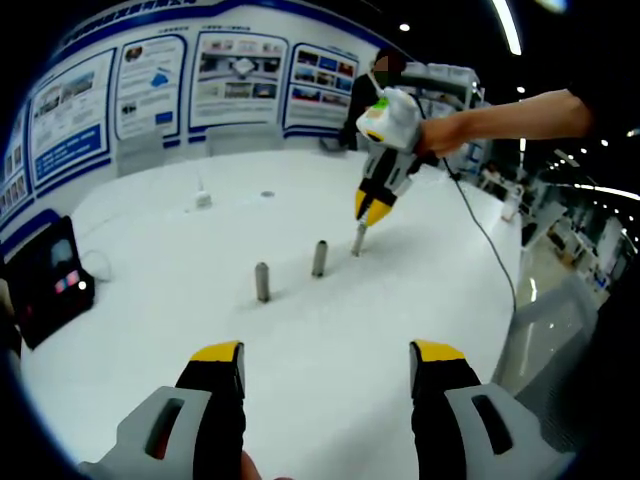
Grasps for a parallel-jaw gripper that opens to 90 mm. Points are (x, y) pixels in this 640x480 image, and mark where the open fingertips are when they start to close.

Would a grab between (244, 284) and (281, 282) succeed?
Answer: Yes

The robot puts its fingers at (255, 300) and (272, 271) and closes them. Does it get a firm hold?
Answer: Yes

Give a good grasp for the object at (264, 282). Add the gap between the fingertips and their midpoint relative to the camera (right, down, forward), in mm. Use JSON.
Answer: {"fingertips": [[240, 289], [284, 279]], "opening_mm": 55, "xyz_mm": [-72, 46, 240]}

